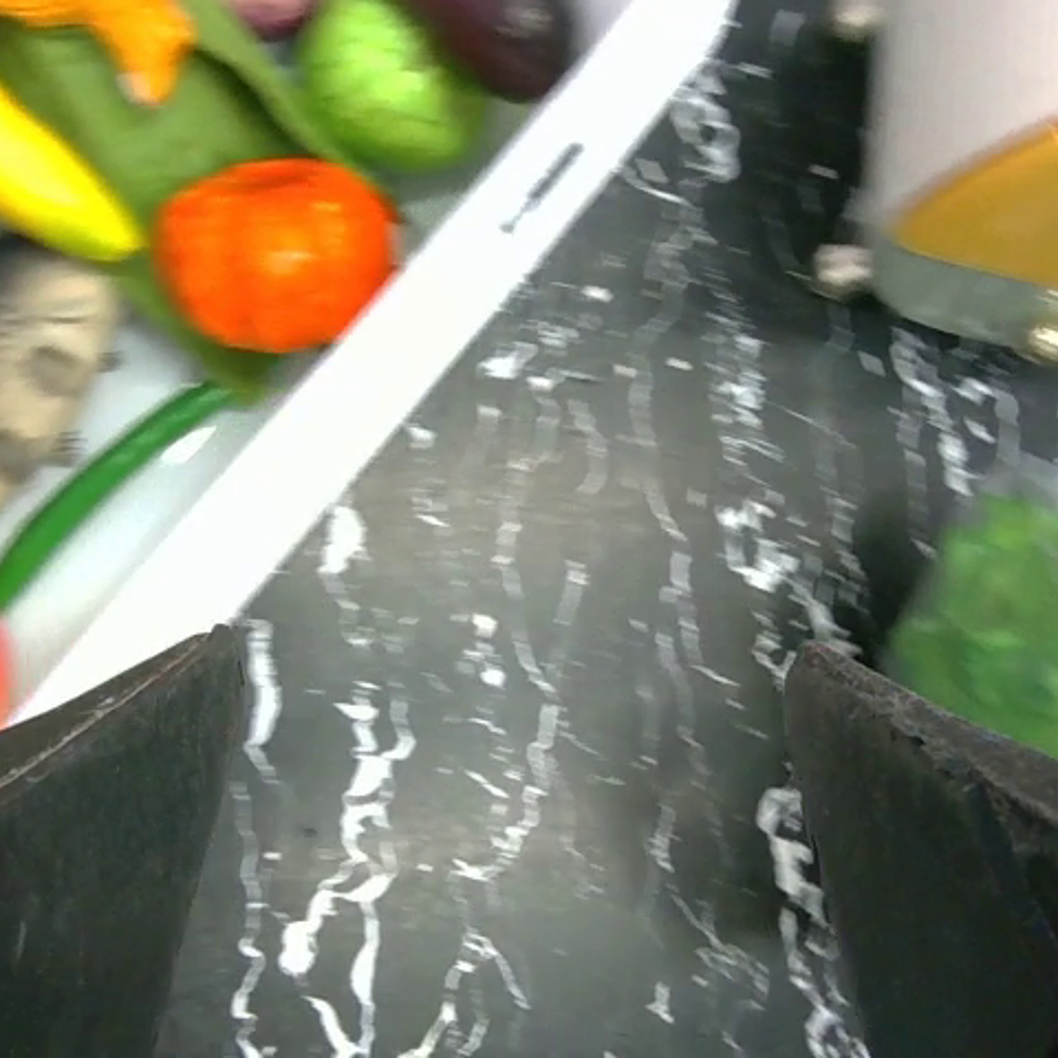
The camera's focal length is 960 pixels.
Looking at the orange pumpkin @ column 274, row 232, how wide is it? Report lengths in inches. around 2.9 inches
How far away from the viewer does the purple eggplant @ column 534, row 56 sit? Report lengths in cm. around 30.7 centimeters
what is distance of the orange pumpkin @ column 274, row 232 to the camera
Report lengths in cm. around 29.3 centimeters
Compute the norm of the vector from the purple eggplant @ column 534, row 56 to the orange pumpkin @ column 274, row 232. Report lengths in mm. around 102 millimeters
